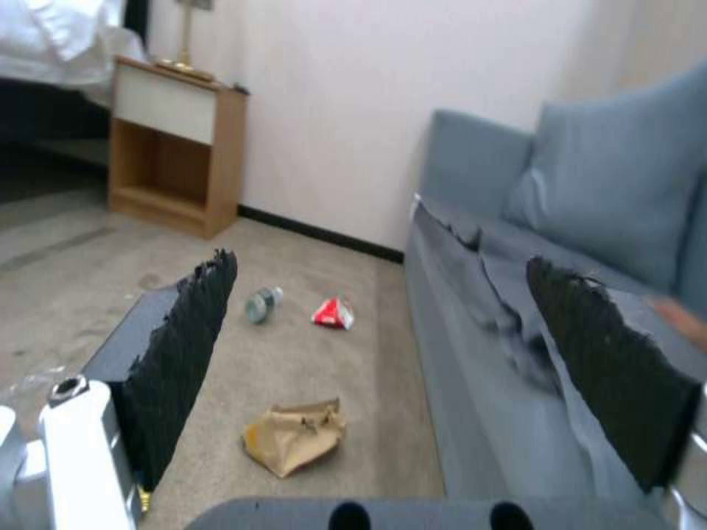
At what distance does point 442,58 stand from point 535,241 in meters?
0.833

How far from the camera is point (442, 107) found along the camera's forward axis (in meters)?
1.650

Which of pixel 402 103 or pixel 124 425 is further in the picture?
pixel 402 103

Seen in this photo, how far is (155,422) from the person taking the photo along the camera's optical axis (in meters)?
0.073

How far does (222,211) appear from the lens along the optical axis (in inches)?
59.43

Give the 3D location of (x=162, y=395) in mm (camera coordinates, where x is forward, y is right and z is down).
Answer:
(77, -42, 21)

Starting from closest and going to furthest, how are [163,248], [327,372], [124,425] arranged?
[124,425]
[327,372]
[163,248]

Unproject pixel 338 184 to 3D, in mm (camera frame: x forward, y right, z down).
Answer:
(1730, -78, -298)

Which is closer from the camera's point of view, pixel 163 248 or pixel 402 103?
pixel 163 248

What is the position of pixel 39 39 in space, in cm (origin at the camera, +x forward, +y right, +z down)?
(102.1, -90.5, -49.0)

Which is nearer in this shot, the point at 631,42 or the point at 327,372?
the point at 327,372

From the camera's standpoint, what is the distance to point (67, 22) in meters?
1.060

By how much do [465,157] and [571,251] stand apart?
552 millimetres

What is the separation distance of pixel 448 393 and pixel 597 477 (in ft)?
1.326

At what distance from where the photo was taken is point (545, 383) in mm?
367

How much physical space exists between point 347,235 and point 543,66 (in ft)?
3.484

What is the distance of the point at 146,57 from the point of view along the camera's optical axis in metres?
1.645

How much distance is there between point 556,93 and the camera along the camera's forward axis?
161.9 cm

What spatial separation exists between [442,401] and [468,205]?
975 millimetres

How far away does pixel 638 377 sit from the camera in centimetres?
8.1

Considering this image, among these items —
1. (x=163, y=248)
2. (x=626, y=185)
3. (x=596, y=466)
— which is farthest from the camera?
(x=163, y=248)

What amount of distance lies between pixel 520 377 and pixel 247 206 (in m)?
1.566

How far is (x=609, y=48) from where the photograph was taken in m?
1.575
